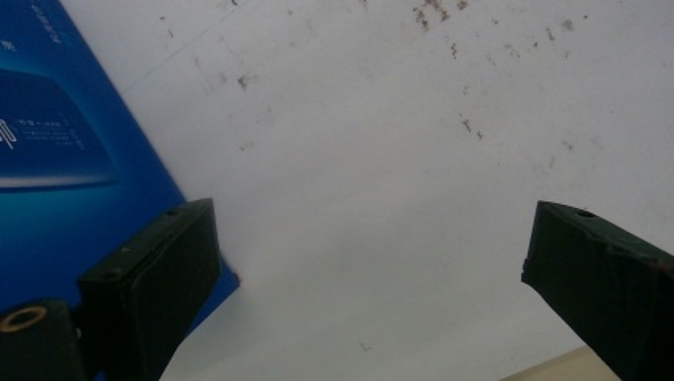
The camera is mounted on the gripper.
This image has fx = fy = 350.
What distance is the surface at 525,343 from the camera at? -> 224 mm
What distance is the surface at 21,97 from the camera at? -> 166 mm
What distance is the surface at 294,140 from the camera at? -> 225 mm
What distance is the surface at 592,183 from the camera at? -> 204 mm
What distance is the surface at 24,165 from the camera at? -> 149 mm
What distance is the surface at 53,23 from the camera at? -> 214 mm
